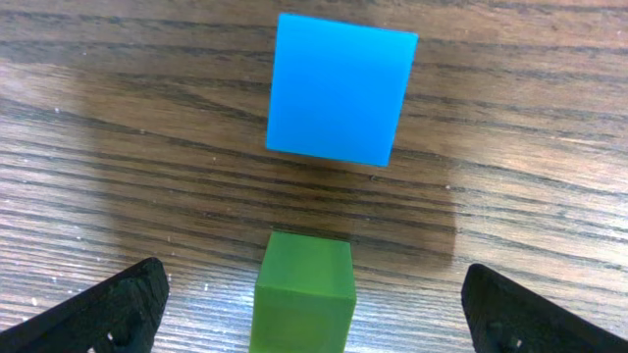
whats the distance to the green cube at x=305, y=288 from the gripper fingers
The gap is 2.0 cm.

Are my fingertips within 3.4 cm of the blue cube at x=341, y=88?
No.

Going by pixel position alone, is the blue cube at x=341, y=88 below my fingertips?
No.

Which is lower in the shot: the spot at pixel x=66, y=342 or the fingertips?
The spot at pixel x=66, y=342 is lower in the shot.

